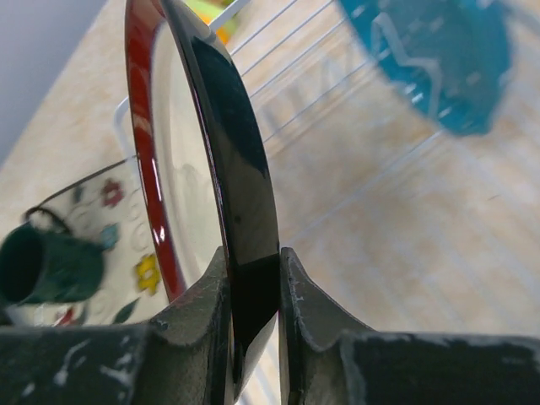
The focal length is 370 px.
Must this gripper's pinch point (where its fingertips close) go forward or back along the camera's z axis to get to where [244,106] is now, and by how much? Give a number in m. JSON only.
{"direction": "back", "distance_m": 0.031}

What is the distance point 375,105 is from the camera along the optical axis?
0.379 metres

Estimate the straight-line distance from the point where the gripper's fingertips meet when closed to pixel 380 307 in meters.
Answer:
0.219

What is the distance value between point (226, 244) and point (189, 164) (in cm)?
14.9

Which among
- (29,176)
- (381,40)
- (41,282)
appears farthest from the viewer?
(29,176)

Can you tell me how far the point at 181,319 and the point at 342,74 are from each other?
0.380 meters

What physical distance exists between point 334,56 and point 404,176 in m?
0.165

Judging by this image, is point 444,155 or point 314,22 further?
point 314,22

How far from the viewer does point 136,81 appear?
8.97 inches

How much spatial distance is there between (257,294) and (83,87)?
59.7 cm

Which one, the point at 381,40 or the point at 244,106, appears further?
the point at 381,40

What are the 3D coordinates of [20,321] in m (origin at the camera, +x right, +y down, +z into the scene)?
(-0.351, 0.167, 0.506)

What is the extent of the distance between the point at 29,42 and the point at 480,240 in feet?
2.406

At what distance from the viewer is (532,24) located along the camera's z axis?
33.9 centimetres

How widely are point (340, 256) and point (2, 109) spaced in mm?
645

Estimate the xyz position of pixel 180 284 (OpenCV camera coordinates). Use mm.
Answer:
(-64, 59, 259)

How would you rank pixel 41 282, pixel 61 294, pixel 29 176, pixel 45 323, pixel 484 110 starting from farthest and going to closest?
pixel 29 176
pixel 45 323
pixel 61 294
pixel 41 282
pixel 484 110

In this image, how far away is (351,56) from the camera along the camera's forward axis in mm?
405

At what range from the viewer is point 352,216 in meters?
0.359

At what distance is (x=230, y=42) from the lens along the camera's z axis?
48.3 centimetres

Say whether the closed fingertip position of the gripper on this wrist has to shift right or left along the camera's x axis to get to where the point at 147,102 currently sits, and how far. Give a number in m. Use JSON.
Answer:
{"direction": "left", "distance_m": 0.077}

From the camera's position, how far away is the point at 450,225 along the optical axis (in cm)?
32.2

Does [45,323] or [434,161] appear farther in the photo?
[45,323]

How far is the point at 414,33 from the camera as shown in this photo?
0.274m

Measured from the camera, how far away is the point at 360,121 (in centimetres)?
38.2

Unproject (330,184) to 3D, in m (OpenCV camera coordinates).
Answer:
(0.062, -0.019, 0.377)

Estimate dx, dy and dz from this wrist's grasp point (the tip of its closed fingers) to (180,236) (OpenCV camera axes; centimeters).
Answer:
(-6.1, 0.3, 11.3)
